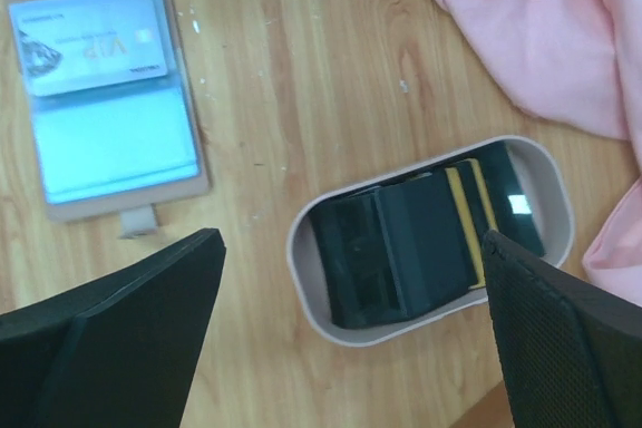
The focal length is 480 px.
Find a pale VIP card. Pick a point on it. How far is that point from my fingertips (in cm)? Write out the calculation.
Where the fingertips would meet: at (346, 242), depth ≈ 14.9 cm
Pale VIP card: at (93, 39), depth ≈ 31.3 cm
Ahead = object depth − fingertip depth = 31.3 − 14.9 = 16.4 cm
Right of the fingertips ≈ -17.4 cm
Down from the fingertips ≈ -11.1 cm
Distance = √(ahead² + right² + down²) = √(16.4² + (-17.4)² + (-11.1)²) = 26.4 cm
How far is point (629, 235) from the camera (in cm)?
37.1
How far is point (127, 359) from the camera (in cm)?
9.4
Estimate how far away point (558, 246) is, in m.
0.331
